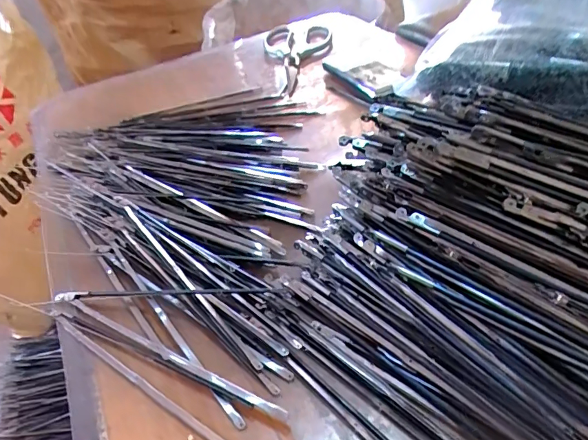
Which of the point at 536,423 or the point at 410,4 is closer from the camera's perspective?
the point at 536,423

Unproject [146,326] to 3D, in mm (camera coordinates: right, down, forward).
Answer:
(-99, 71, 293)

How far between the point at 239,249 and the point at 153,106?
0.296 m

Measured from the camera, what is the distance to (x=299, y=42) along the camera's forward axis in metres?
0.646

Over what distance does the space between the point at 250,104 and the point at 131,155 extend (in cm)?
14.9

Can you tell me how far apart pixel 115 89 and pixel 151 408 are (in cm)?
46.1

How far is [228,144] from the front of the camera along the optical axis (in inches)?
17.04

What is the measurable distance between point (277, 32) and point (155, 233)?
1.448 ft

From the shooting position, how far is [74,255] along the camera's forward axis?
0.342m

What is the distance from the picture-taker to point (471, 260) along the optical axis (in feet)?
0.781

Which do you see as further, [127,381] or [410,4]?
[410,4]

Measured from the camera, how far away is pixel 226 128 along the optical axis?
1.537ft

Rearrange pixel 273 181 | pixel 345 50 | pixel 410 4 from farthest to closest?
pixel 410 4
pixel 345 50
pixel 273 181

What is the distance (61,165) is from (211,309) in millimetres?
264

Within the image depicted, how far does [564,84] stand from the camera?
39.3 centimetres

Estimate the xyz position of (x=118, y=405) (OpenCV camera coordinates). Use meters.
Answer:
(-0.101, 0.107, 0.254)

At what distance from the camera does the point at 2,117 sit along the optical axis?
78.4 cm

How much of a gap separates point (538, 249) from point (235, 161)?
266mm

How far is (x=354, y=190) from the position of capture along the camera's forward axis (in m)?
0.288

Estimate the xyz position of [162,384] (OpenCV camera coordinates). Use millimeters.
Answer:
(-79, 99, 264)

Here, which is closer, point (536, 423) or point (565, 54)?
point (536, 423)

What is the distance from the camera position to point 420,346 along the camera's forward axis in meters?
0.238

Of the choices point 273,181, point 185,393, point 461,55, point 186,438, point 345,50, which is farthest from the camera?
point 345,50
